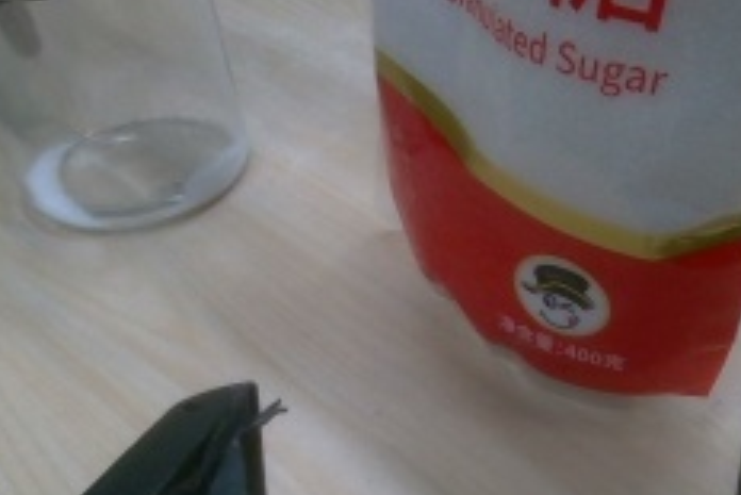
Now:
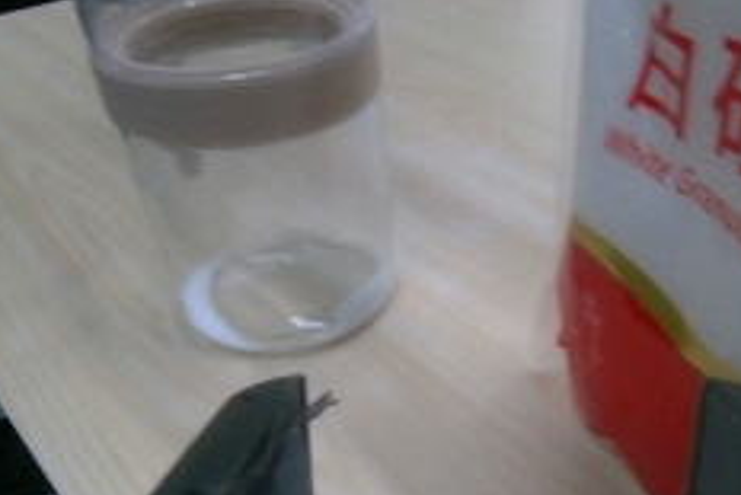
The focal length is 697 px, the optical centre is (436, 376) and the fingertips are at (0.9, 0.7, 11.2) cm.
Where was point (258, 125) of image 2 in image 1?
out of view
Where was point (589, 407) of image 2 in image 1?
[418, 250]
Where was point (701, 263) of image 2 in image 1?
[468, 68]
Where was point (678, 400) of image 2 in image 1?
[476, 220]
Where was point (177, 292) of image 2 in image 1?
[23, 176]
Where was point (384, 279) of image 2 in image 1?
[238, 153]
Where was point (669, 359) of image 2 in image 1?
[462, 180]
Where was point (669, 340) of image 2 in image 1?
[457, 156]
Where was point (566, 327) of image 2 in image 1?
[389, 170]
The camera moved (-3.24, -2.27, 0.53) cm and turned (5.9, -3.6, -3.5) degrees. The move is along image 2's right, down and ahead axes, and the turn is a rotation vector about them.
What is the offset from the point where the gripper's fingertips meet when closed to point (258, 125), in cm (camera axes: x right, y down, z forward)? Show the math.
Same point in image 1: out of view, so can't triangulate
Depth ≈ 17.3 cm
Right of the camera = (x - centre x) · depth / focal length = (258 - 436) · 17.3 / 697 = -4.4 cm
Down from the camera = (y - centre y) · depth / focal length = (125 - 376) · 17.3 / 697 = -6.2 cm
Offset = (right, down, depth) - fingertips = (-4.4, -6.2, 17.3) - (0.9, 0.7, 11.2) = (-5.3, -6.9, 6.1) cm
Between the fingers? no
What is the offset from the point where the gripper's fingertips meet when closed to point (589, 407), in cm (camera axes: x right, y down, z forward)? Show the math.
Same point in image 1: (418, 250)
Lens distortion: small
With the camera's turn undone = (418, 250) rotated by (-5.9, 3.6, 3.5) degrees = (467, 323)
Parallax in x = 467 - 589 = -122 px
Pixels from centre = 467 - 436 = 31 px
Depth = (focal length · move right - pixels from centre · move ahead) / parallax = (697 · (-3.24) - 31 · 0.53) / (-122) = (-2258.28 - 16.43) / (-122) = -2274.71 / (-122) = 18.6 cm
Right of the camera = (x - centre x) · depth / focal length = (589 - 436) · 18.6 / 697 = 4.1 cm
Down from the camera = (y - centre y) · depth / focal length = (407 - 376) · 18.6 / 697 = 0.8 cm
Offset = (right, down, depth) - fingertips = (4.1, 0.8, 18.6) - (0.9, 0.7, 11.2) = (3.2, 0.1, 7.4) cm
Between the fingers? no
